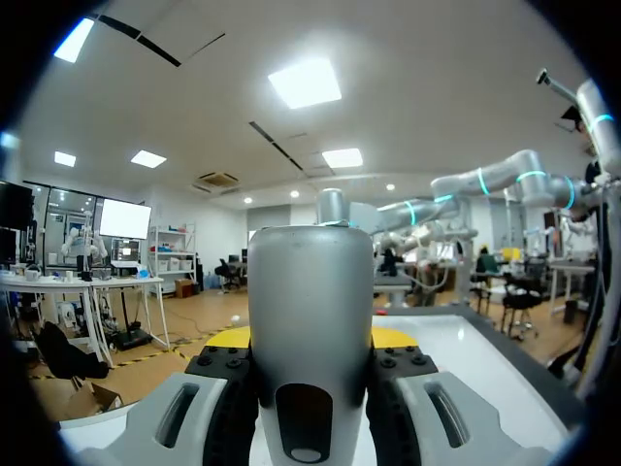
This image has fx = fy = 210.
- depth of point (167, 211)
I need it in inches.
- about 153.6 inches
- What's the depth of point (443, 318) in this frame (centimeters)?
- about 58.1 centimeters
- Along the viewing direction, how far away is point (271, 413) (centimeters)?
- about 6.6 centimeters
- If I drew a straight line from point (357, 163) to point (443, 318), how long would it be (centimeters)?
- about 337.6 centimeters
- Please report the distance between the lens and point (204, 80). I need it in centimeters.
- about 135.4 centimeters
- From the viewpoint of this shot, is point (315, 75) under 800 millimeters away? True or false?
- false
